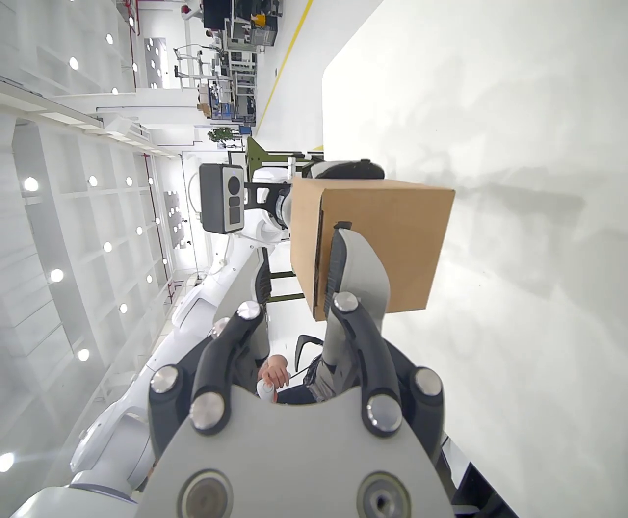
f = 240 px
the surface at (115, 321)/the surface at (469, 356) farther from lens: surface at (115, 321)
further back: the surface at (61, 344) or the surface at (266, 18): surface at (61, 344)
farther one between the surface at (170, 392) and the surface at (506, 21): surface at (506, 21)
measured depth of the surface at (424, 375) (m): 0.069
spatial distance the surface at (469, 356) to the surface at (61, 344) (m): 5.008
